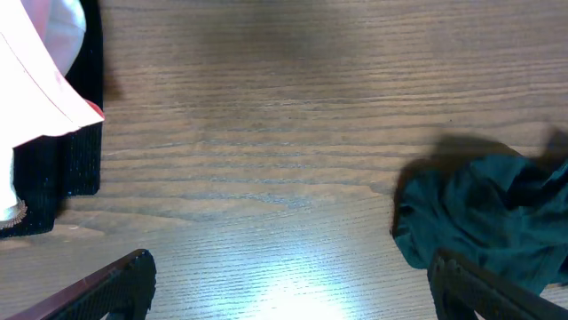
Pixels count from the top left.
which nearer pixel column 140, row 55 vs pixel column 2, row 142: pixel column 2, row 142
measured depth of pixel column 462, row 68: 28.2 centimetres
dist pixel column 140, row 55 to pixel column 145, row 69: 1.3 centimetres
3D distance between pixel column 215, row 64 and pixel column 181, row 251: 16.9 centimetres
pixel column 429, row 253 range from camera: 27.1 centimetres
pixel column 181, row 251 depth estimate: 25.4 centimetres
